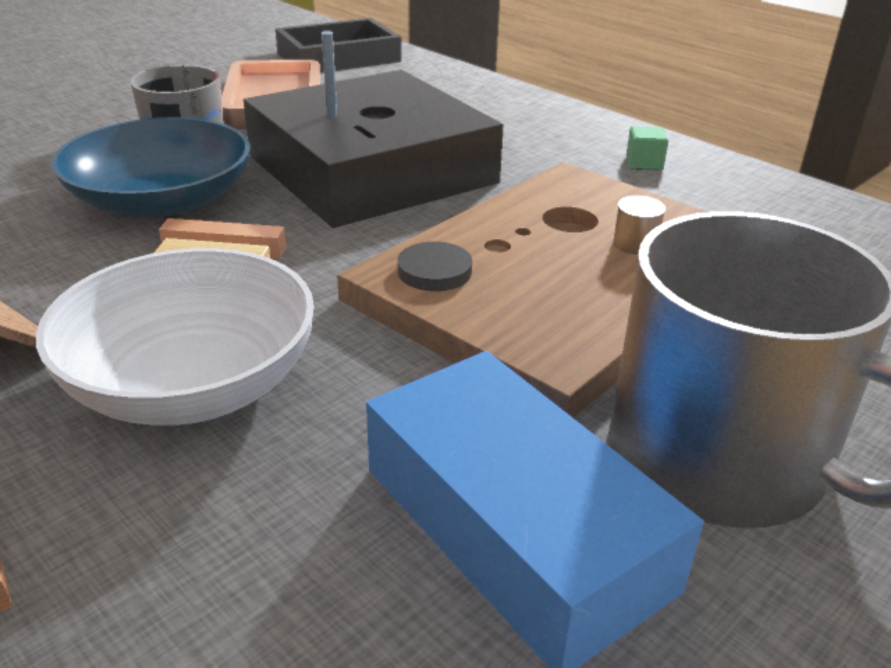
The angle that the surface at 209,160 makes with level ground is 38 degrees.
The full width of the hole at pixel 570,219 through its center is 3.3 centimetres.
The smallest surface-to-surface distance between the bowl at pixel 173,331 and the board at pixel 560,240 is 3.8 centimetres.
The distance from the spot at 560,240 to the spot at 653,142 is 15.4 centimetres.
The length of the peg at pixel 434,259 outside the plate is 0.7 centimetres.
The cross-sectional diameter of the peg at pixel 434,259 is 3.9 centimetres.
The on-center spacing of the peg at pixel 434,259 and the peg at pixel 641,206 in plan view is 11.7 centimetres.
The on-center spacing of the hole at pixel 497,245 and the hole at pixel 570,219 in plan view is 5.6 centimetres.
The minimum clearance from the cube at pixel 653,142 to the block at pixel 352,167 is 9.6 centimetres.
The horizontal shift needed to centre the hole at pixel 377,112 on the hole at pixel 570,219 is 15.4 centimetres.
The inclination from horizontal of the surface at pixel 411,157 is 90 degrees.
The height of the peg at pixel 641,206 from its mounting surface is 2.3 centimetres.
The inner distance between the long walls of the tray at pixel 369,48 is 5.9 centimetres.
